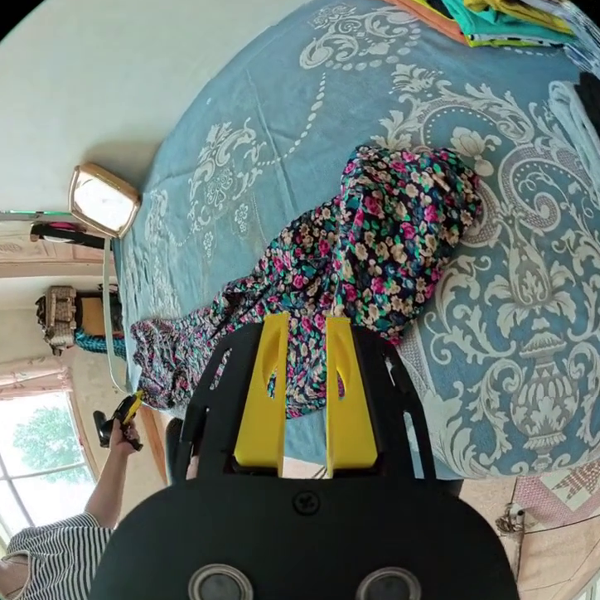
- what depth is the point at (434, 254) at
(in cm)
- Roughly 17.9 centimeters
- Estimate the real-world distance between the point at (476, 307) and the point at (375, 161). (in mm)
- Roughly 177 millimeters
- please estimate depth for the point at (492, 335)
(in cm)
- Roughly 16.2 centimeters
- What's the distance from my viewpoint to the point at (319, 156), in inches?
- Roughly 11.4 inches
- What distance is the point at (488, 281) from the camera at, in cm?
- Roughly 16.8 centimeters
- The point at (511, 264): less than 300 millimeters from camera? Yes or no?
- Yes
